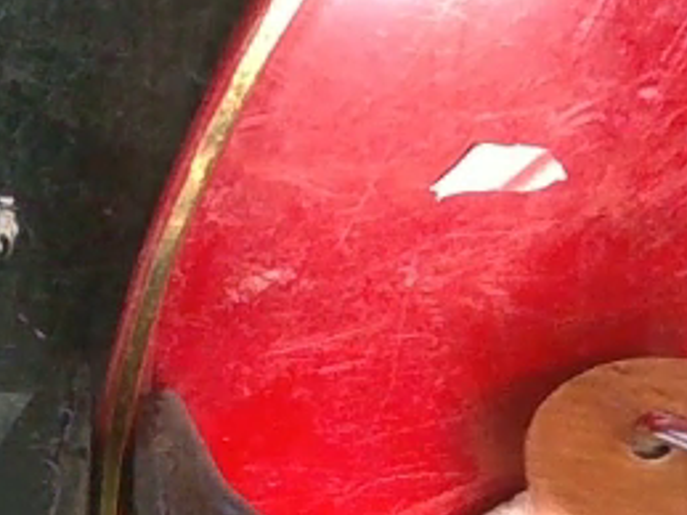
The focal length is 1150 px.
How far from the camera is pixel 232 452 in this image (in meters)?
0.157

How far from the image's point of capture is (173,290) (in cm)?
13.8

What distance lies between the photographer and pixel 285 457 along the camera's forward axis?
0.526ft

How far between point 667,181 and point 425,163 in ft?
0.105

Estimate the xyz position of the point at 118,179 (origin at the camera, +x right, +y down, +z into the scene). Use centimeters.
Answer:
(-2.7, -0.9, 13.3)

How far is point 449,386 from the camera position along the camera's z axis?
160 millimetres

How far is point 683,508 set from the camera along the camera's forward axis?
148mm

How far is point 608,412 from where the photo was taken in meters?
0.159

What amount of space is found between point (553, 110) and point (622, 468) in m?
0.047

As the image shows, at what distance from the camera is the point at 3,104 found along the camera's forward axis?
4.85 inches

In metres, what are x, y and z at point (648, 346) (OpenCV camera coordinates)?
(0.040, 0.012, 0.166)

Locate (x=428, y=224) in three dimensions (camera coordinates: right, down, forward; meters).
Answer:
(0.010, -0.004, 0.143)

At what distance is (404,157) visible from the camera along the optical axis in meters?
0.137

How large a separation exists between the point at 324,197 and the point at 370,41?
0.78 inches

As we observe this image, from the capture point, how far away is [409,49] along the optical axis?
0.422ft
